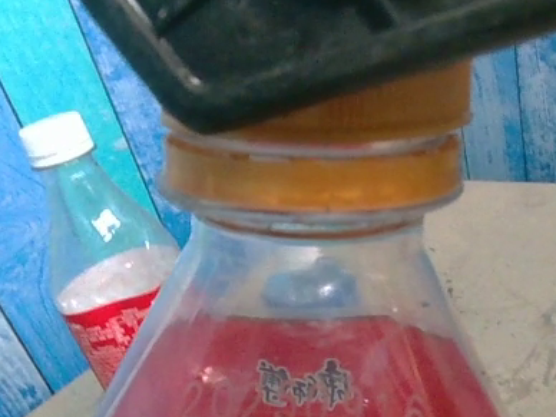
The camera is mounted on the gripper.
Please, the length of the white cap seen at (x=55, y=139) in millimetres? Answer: Roughly 30 millimeters
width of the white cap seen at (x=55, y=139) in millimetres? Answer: Roughly 21 millimeters
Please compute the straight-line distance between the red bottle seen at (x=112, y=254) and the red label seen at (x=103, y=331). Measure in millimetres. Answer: Roughly 40 millimeters
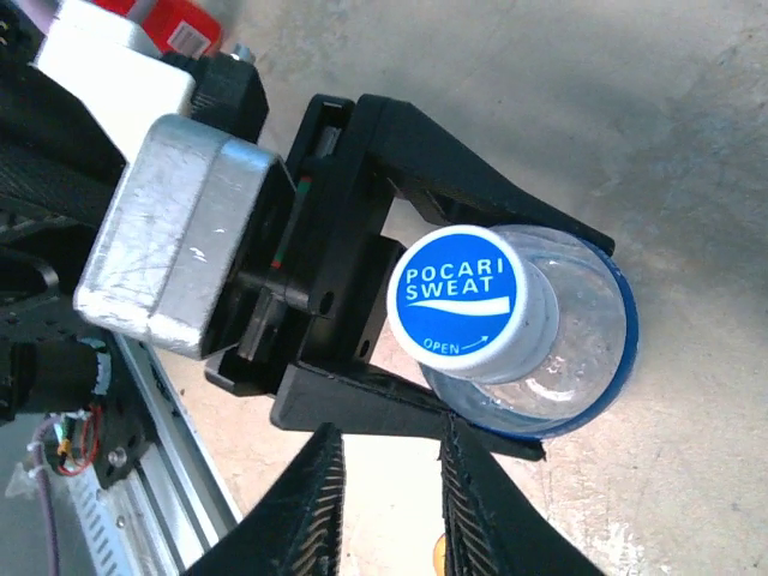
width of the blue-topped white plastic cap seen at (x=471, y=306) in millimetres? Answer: Roughly 28 millimeters
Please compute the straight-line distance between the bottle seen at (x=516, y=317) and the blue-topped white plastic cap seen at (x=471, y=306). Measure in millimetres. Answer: Roughly 9 millimeters
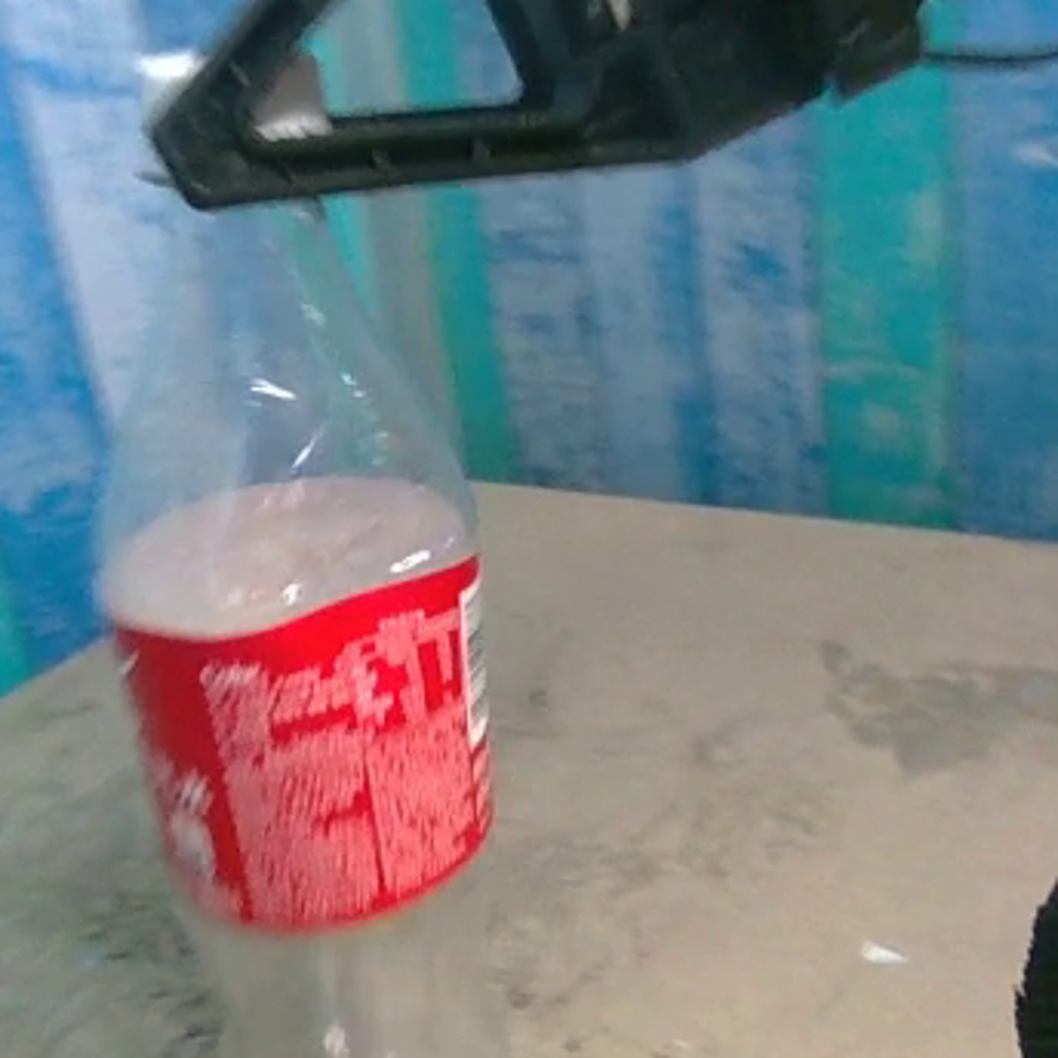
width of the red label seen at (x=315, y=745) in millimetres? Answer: Roughly 63 millimeters
